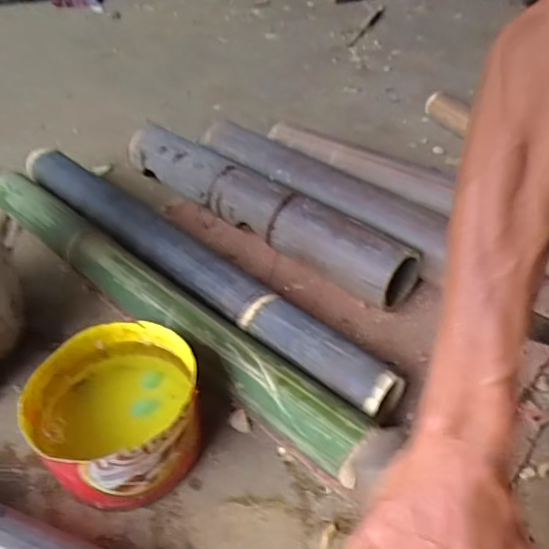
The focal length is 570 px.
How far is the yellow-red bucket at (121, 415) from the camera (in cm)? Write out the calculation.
Edges: (109, 322), (109, 510)
True span ≈ 18.3 cm
Span in pixels = 510 - 322 = 188 px
Depth = focal length × true span / span in pixels = 570 × 18.3 / 188 = 55.5 cm
